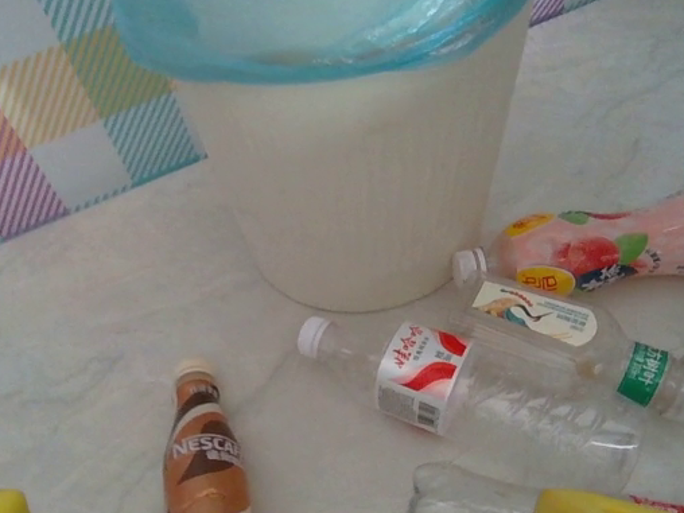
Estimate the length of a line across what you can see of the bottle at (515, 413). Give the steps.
True size: about 21.2 cm
Opposite edges: (357, 330), (629, 474)
Size in the image = sqrt((629 - 357)^2 + (474 - 330)^2) = 308 px
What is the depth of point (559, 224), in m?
0.389
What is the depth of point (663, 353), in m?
0.333
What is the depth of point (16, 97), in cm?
54.6
